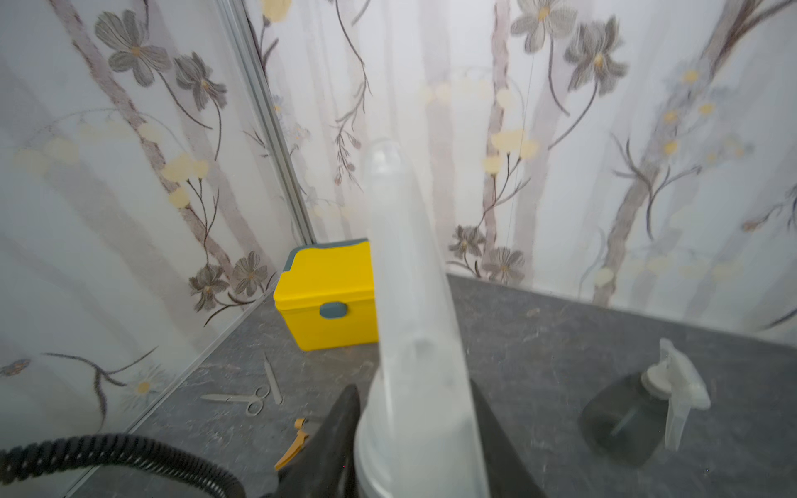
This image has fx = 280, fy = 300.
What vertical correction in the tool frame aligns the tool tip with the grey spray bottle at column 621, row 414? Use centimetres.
Down by 27 centimetres

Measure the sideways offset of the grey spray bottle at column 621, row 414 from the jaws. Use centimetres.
Right by 28 centimetres

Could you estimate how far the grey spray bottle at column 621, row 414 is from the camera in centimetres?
Around 37 centimetres

